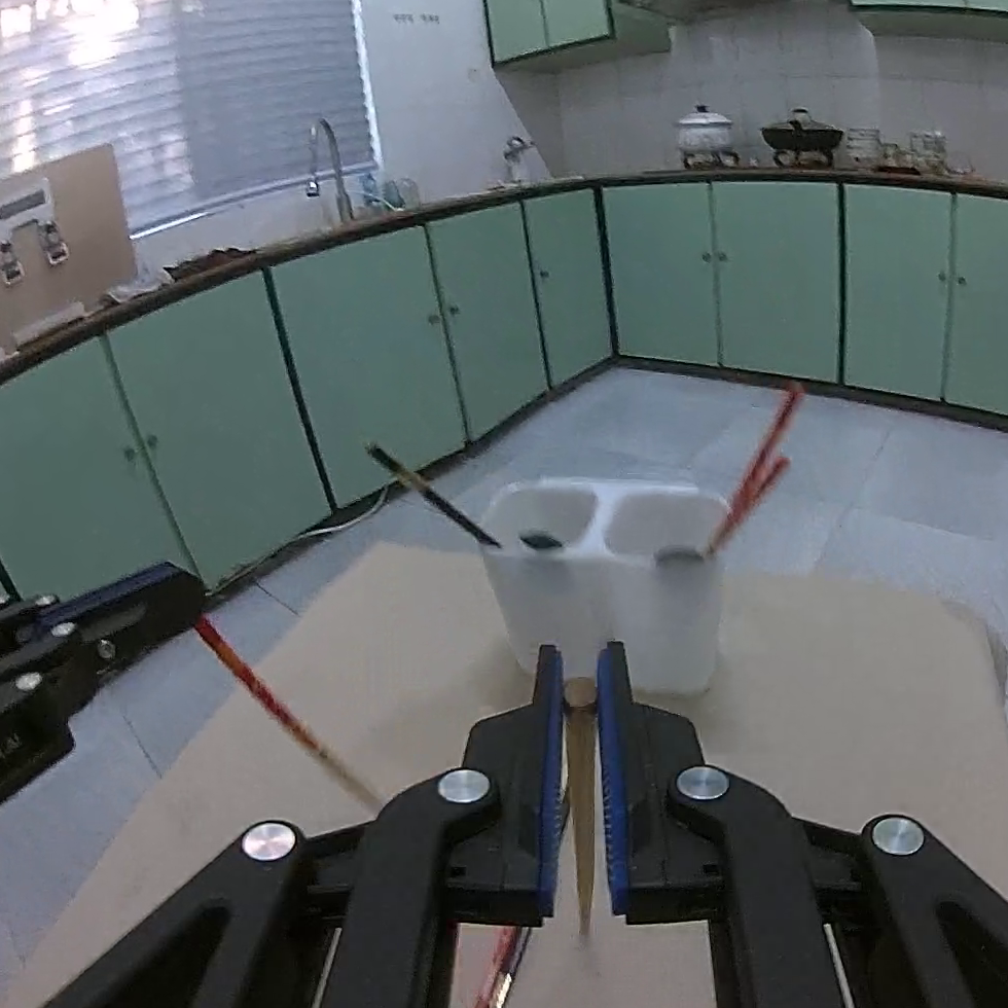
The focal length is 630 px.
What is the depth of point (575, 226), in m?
2.162
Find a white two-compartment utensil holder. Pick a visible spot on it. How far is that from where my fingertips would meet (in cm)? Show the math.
Where the fingertips would meet: pixel (583, 673), depth ≈ 12.9 cm
White two-compartment utensil holder: pixel (604, 586), depth ≈ 36.6 cm
Ahead = object depth − fingertip depth = 36.6 − 12.9 = 23.7 cm
Right of the fingertips ≈ 1.4 cm
Down from the fingertips ≈ 1.4 cm
Distance = √(ahead² + right² + down²) = √(23.7² + 1.4² + 1.4²) = 23.8 cm
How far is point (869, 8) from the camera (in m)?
1.371
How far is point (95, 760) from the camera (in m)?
0.940
